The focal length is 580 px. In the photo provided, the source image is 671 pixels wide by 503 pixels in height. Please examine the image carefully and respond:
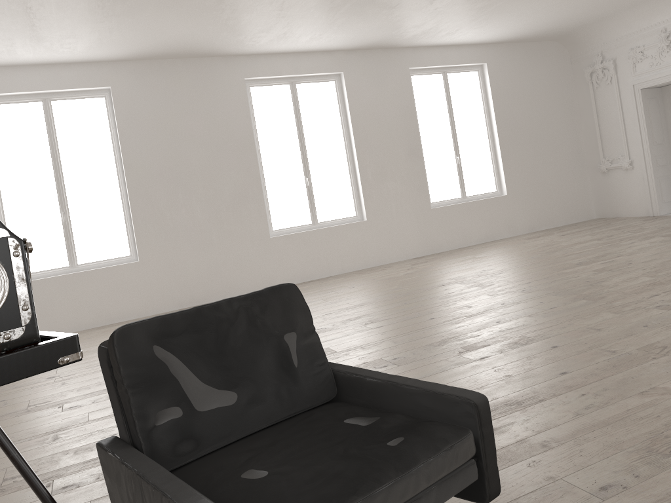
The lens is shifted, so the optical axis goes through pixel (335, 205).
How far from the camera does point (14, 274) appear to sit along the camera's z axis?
1.58 meters

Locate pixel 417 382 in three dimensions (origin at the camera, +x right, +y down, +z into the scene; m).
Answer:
(0.29, 0.63, 2.07)

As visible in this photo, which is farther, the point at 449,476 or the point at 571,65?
the point at 571,65

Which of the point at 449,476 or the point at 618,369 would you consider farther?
the point at 618,369

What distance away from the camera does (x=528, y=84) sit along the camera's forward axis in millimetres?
11756

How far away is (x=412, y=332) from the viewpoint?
5.15 meters

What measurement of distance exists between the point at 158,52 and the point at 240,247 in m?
3.20

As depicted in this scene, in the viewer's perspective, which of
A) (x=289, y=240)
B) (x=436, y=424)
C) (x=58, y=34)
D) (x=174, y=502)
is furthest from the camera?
(x=289, y=240)

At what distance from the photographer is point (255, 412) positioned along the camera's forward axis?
2.10 meters

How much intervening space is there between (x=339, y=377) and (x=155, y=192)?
7.00m

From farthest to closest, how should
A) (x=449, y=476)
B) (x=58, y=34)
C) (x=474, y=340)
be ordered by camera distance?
(x=58, y=34), (x=474, y=340), (x=449, y=476)

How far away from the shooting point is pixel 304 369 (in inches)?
90.0

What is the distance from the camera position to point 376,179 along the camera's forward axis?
10.3 m

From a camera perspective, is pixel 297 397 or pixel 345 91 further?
pixel 345 91

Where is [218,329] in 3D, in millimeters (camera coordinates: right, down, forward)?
(-440, 469, 2178)

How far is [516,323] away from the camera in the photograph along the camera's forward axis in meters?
4.90

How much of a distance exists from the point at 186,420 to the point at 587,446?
1.80 metres

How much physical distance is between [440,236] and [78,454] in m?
8.08

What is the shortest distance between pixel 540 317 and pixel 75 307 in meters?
6.39

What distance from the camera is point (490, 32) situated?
10494mm

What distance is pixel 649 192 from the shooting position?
36.1ft

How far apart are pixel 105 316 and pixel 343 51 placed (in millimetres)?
5784

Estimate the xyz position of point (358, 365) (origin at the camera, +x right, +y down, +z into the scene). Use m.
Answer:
(0.17, 1.22, 4.41)
